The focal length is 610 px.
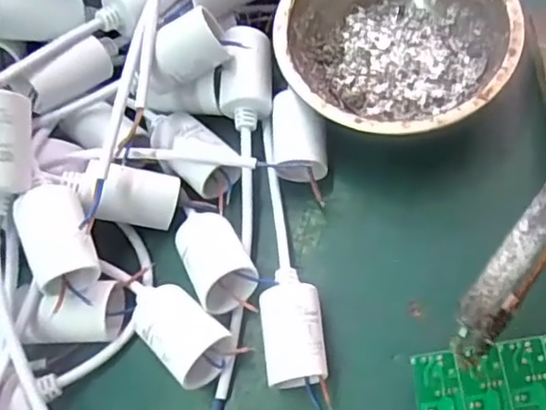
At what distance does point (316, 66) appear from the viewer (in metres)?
0.351

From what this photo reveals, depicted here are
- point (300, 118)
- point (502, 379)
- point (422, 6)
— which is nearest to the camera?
point (502, 379)

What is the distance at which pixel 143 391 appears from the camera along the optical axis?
0.308 m

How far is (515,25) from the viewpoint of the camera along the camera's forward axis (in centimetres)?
30.1

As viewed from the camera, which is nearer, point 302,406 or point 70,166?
point 302,406

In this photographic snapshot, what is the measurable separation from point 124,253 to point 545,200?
21.1 centimetres

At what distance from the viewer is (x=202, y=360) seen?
283 millimetres

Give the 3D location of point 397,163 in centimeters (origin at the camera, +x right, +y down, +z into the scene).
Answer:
(6.7, -2.2, 32.0)

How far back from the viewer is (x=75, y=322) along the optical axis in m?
0.304

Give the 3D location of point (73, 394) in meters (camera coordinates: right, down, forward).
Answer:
(-0.093, 0.091, 0.313)

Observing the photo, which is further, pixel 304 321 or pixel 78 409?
pixel 78 409

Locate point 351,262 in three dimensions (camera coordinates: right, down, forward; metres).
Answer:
(0.041, 0.029, 0.312)

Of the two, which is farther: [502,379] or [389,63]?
[389,63]

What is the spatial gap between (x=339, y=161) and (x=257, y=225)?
0.055 m

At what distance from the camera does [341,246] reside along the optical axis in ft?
1.036

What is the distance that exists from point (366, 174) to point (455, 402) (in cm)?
12.5

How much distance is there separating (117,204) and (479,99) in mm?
184

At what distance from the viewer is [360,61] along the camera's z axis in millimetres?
342

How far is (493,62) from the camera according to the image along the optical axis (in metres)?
0.313

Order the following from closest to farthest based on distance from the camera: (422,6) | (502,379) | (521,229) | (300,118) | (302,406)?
(521,229)
(502,379)
(302,406)
(300,118)
(422,6)

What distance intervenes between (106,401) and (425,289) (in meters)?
0.162

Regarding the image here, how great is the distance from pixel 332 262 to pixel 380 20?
15.0 cm

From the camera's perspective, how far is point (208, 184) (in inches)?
12.90
